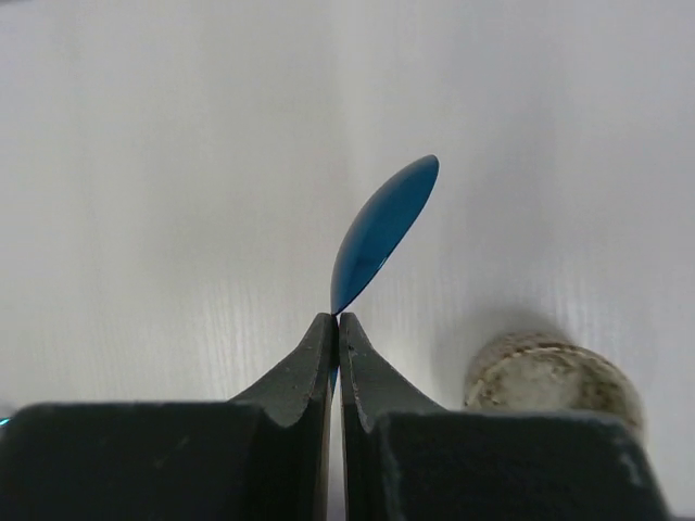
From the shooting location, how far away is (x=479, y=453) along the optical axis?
0.032m

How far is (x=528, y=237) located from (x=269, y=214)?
0.131m

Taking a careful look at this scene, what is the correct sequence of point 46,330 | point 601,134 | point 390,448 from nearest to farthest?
point 390,448, point 601,134, point 46,330

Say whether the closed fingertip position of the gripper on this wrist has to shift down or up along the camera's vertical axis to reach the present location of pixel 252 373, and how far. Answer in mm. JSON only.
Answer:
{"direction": "down", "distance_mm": 41}

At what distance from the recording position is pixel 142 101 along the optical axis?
0.766 ft

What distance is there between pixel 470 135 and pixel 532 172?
0.034 meters

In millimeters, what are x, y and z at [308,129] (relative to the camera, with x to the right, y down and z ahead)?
(-20, -69, 218)

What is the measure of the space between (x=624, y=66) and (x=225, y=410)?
9.02 inches

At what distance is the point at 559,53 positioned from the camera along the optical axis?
0.636ft

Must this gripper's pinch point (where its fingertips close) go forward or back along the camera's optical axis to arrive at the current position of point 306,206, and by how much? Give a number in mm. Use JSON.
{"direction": "forward", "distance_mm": 73}

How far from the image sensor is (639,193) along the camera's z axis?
0.193 m

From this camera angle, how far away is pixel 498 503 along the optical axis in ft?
0.097

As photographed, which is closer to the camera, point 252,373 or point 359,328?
point 359,328

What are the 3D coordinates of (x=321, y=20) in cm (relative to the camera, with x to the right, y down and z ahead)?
(-1.3, -12.3, 21.2)

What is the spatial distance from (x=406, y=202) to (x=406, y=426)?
11.3 cm

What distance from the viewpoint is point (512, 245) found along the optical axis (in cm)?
20.5

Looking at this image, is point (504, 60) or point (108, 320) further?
point (108, 320)

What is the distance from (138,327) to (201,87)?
140mm

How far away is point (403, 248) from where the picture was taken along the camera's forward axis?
8.45 inches

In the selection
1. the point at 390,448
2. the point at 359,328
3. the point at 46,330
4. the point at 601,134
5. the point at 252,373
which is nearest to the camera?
the point at 390,448

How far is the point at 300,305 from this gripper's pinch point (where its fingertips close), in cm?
8.1

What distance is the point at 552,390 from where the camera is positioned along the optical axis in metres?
0.207

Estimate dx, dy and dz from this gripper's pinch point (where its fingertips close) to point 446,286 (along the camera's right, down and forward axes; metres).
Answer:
(0.053, -0.009, 0.063)

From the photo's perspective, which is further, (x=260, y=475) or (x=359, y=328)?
(x=359, y=328)

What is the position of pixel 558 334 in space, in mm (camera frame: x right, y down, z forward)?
(102, 34, 205)

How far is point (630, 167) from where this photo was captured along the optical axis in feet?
0.632
